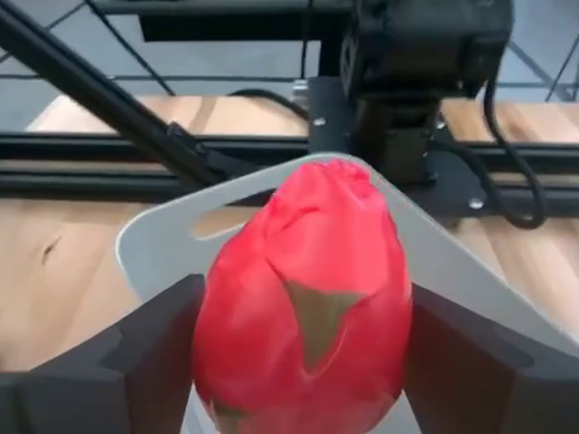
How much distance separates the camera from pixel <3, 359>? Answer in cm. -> 21.1 cm
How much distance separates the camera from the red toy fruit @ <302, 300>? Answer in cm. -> 7.5 cm
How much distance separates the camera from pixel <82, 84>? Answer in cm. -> 24.1 cm
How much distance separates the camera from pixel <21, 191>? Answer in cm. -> 31.2 cm
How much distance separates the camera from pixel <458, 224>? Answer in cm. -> 30.3 cm
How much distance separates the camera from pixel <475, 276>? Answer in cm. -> 16.8 cm
